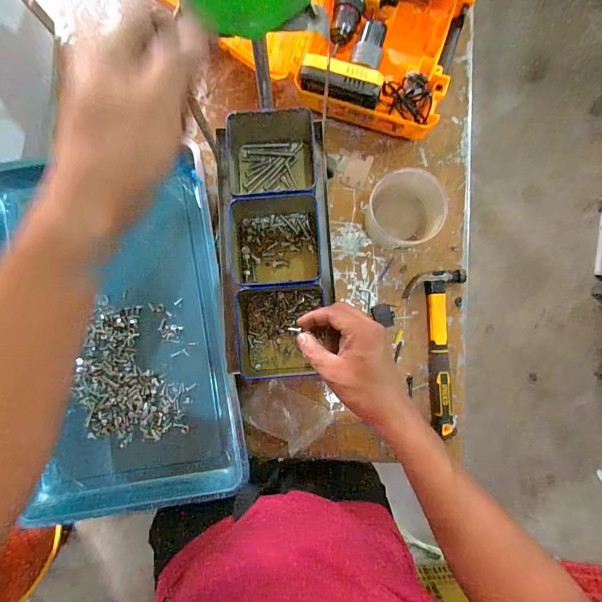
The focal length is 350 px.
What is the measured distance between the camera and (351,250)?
61.5 centimetres

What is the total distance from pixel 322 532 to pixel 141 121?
0.468 meters

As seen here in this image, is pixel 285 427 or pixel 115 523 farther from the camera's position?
pixel 115 523

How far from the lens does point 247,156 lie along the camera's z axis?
524 millimetres

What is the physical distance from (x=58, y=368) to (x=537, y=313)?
167.8 centimetres

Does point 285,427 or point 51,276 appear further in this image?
point 285,427

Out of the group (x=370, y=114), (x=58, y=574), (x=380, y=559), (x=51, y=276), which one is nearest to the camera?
(x=51, y=276)

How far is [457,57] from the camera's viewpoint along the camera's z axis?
0.640 m

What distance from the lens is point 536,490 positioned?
1388 mm

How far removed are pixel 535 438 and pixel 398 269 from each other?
1.295 metres

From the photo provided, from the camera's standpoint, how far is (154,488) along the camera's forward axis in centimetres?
59.8

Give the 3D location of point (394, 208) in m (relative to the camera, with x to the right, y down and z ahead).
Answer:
(0.166, -0.164, 0.616)

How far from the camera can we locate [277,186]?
1.727 feet

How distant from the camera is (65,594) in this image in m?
1.397

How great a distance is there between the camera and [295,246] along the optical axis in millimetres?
514

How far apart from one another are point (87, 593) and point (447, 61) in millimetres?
2095

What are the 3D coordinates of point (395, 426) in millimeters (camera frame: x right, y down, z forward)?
(90, 120, 332)

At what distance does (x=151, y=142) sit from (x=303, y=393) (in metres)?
0.484

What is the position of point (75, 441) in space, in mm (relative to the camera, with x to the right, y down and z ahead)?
(-395, 246, 610)

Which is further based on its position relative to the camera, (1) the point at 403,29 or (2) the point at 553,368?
(2) the point at 553,368

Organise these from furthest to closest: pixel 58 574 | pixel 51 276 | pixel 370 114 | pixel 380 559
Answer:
pixel 58 574 > pixel 370 114 > pixel 380 559 > pixel 51 276

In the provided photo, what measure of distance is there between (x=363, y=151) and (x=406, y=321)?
1.019 feet

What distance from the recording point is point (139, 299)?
2.012ft
